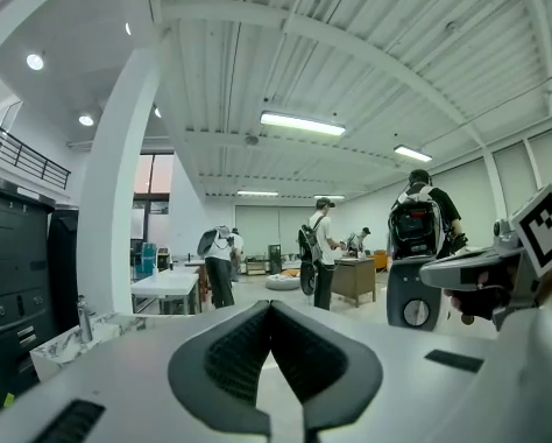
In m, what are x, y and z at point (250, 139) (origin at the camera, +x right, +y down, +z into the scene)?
(-0.345, -1.147, 2.291)

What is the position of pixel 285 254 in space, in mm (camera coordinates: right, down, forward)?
(332, 1109, 5822)

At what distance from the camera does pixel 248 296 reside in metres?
3.538

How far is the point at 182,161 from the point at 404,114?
13.108ft

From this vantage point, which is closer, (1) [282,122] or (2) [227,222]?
(1) [282,122]

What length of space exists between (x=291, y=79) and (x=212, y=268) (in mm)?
2604

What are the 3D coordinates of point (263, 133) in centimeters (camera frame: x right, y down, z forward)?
(-20.0, -149.4, 277.7)

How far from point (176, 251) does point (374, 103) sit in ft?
19.510

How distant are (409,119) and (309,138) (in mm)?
1774

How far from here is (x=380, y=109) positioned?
2.130m

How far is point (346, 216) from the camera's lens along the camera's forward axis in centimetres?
581.7

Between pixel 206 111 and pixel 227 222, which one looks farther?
pixel 227 222

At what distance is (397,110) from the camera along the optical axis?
210.7cm

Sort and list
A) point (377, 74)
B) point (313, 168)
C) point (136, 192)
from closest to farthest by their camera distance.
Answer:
point (377, 74), point (313, 168), point (136, 192)

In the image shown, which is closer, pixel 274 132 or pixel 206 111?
pixel 206 111

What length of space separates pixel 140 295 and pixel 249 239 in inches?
177.69

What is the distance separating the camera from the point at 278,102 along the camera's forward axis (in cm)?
205.9

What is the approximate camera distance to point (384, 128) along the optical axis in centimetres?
260.4

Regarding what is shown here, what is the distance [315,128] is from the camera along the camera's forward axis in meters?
2.144

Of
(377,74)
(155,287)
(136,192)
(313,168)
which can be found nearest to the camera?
(155,287)

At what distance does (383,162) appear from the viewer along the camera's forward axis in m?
3.712

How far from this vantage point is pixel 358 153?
3.455 m

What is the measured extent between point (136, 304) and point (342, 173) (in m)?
4.915
